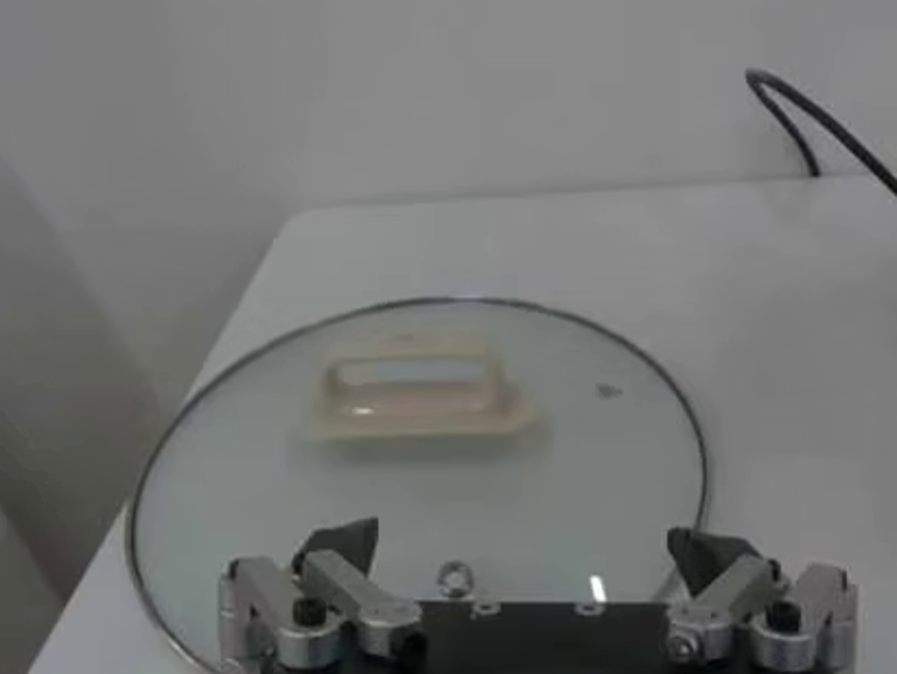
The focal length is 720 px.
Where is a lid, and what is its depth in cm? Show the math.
Position in the image: (443, 471)
Edges: (130, 521), (697, 418)
Span in the image = sqrt((697 - 130)^2 + (521 - 418)^2) = 576 px
True span: about 28.0 cm
Depth = focal length * true span / span in the image = 720 * 28.0 / 576 = 35.0 cm
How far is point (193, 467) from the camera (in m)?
0.366
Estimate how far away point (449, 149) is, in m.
0.598
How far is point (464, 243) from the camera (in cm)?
55.6
